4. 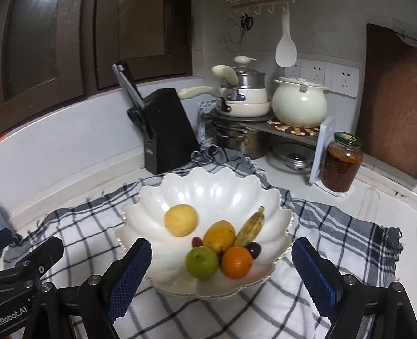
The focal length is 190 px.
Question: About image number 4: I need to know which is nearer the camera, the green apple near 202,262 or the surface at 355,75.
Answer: green apple near 202,262

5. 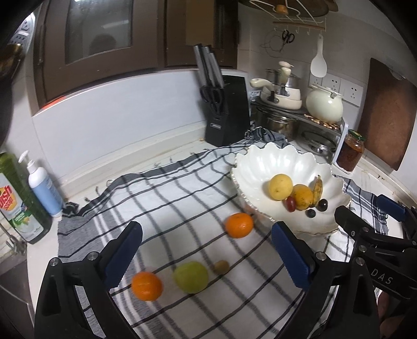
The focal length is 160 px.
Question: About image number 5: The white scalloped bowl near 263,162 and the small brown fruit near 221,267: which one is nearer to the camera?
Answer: small brown fruit

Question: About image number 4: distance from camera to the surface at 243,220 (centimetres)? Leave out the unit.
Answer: 36.2

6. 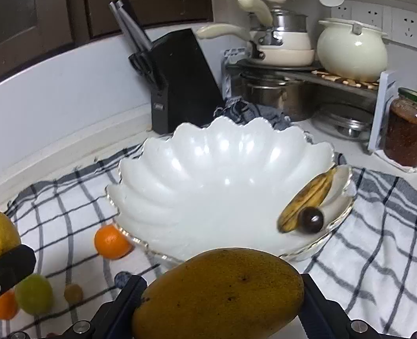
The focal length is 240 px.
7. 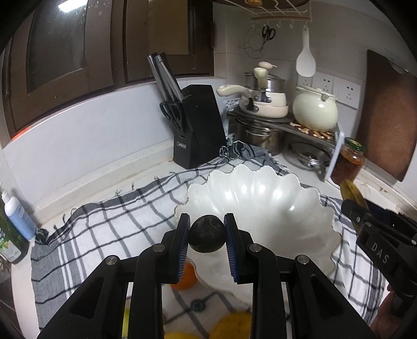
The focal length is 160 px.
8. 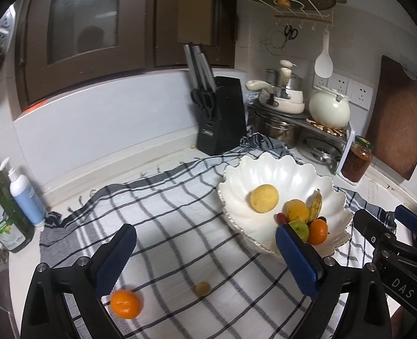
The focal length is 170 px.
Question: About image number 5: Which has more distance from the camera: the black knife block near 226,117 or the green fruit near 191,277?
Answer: black knife block

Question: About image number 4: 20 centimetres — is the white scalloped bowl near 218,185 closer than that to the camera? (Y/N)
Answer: N

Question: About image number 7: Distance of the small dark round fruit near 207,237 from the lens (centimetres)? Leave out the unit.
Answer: 10.3

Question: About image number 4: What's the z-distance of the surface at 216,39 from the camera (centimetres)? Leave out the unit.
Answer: 59.7

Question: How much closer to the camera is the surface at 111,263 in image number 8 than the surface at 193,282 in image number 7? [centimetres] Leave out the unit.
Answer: 12.6

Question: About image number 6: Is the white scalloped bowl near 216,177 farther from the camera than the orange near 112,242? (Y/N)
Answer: Y

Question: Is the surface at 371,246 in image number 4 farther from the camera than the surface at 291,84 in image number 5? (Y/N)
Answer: N

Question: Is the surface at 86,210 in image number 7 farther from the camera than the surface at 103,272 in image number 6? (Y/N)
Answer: Y

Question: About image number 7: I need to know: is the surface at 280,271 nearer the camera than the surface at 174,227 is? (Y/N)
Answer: Y

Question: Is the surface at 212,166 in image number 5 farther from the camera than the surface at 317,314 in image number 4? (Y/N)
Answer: Y

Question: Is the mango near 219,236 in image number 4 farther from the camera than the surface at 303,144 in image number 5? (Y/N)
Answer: N

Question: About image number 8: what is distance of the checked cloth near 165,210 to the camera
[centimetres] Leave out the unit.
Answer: 34.7

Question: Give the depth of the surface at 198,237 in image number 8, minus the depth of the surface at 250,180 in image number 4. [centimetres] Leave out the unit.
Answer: -9.0

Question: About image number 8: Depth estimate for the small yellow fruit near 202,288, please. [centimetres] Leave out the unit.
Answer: 20.3

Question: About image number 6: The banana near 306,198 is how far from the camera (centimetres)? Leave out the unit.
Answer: 25.4

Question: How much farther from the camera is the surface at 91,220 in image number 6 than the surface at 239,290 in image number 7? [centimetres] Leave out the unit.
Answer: 15.2

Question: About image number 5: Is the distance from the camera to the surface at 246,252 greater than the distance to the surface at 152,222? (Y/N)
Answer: N

